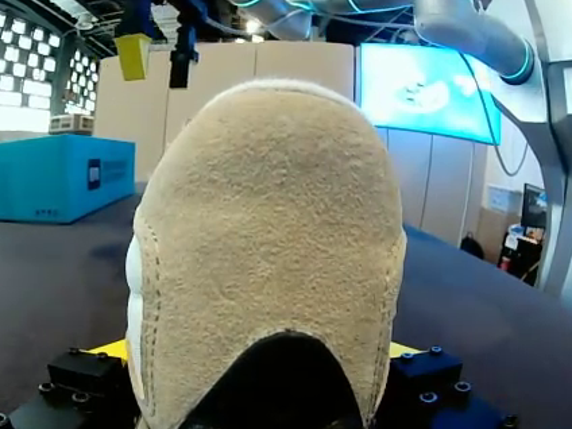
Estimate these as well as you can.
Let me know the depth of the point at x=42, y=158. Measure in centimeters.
31.2 centimeters
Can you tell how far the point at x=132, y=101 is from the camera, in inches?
86.8 inches
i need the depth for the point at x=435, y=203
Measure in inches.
95.0 inches
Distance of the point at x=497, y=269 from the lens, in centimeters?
33.6 centimeters
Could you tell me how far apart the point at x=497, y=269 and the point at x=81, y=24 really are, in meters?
6.784 meters
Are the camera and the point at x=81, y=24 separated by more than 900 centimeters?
Nope
